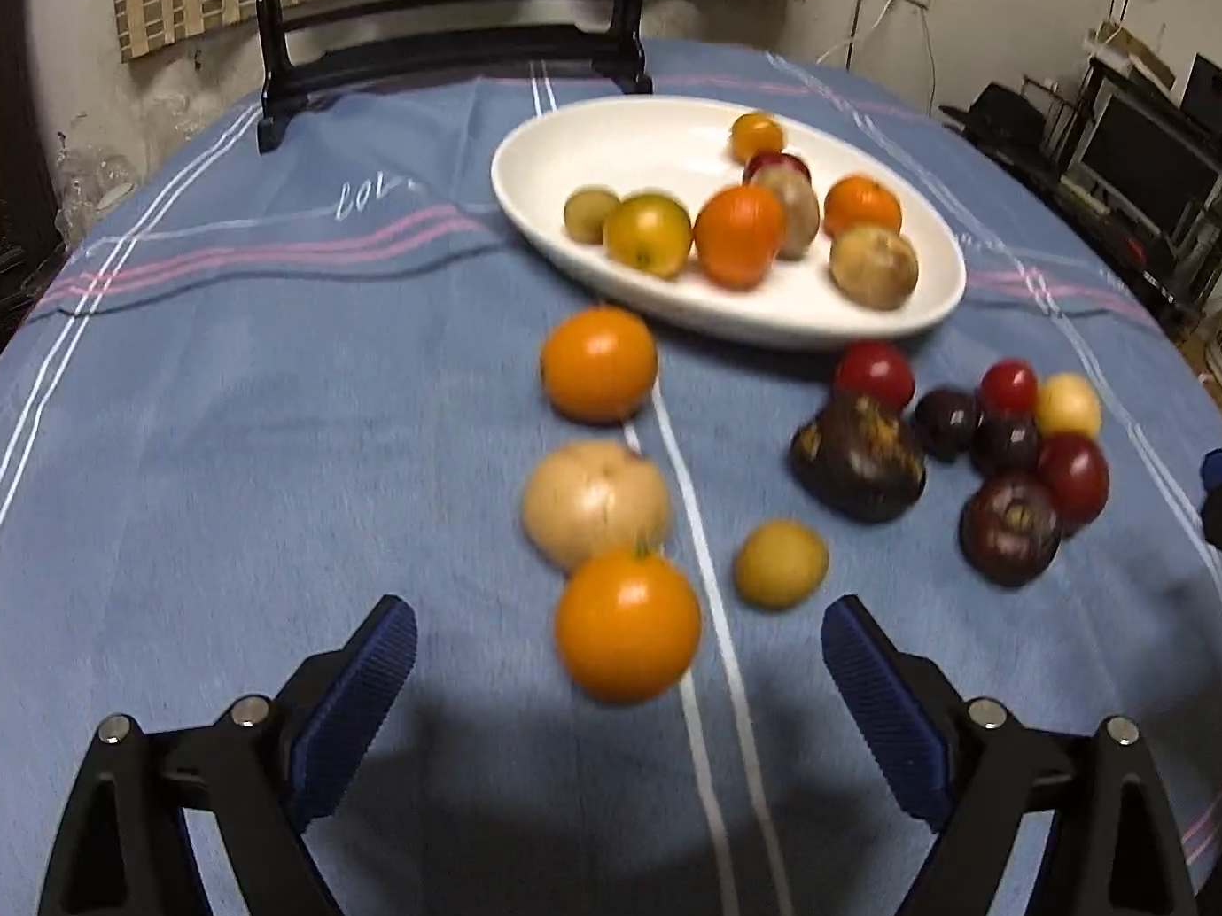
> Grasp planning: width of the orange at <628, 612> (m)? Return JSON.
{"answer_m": 0.034}
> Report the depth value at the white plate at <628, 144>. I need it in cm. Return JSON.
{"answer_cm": 30.9}
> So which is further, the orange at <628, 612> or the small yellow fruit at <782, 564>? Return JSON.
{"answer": "small yellow fruit"}
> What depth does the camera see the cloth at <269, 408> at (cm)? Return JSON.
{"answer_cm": 17.6}
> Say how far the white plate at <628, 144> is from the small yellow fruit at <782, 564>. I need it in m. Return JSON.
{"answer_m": 0.284}
